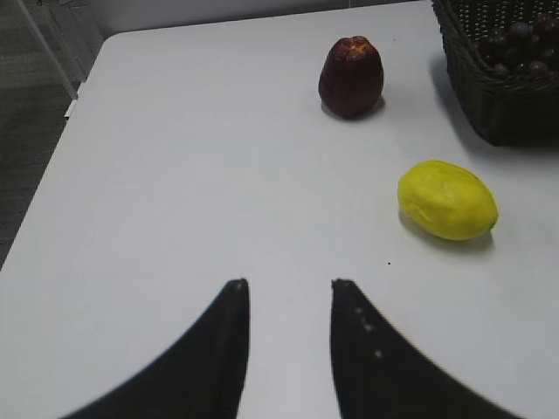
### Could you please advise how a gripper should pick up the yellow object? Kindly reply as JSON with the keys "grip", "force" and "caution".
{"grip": "Close the jaws across its narrower middle rather than end to end", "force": "Gentle to moderate, just enough to stop it slipping", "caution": "Its rounded shape may let it roll, so centre the jaws before closing"}

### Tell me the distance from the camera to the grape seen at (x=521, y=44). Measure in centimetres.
43.5

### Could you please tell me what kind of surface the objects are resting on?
They are resting on a smooth white tabletop.

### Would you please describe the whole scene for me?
A mostly empty white tabletop is seen from above, with a dark red, rounded fruit-like object near the far edge and a bright yellow one on the right. In the upper right corner is a dark basket holding small, dark round items that look like grapes. Two dark gripper fingers reach in from the bottom of the view.

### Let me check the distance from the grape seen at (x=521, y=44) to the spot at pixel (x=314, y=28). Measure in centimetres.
27.5

